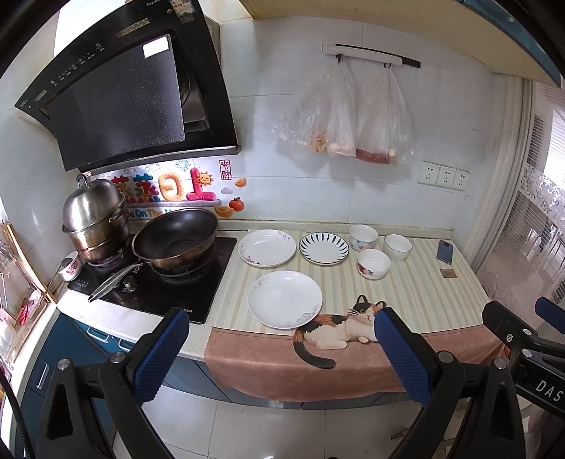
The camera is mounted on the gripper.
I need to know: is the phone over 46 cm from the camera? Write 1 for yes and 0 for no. 1
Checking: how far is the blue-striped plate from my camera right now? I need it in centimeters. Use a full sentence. The blue-striped plate appears at a camera distance of 83.3 cm.
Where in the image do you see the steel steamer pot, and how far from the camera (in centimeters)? x=94, y=219, 59.4 cm
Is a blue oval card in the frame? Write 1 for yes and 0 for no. 0
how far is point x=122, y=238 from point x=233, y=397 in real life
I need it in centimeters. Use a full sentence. The direct distance between point x=233, y=397 and point x=122, y=238 works out to 83.5 cm.
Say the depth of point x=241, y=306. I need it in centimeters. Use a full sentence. From the viewpoint of this photo, point x=241, y=306 is 61.6 cm away.
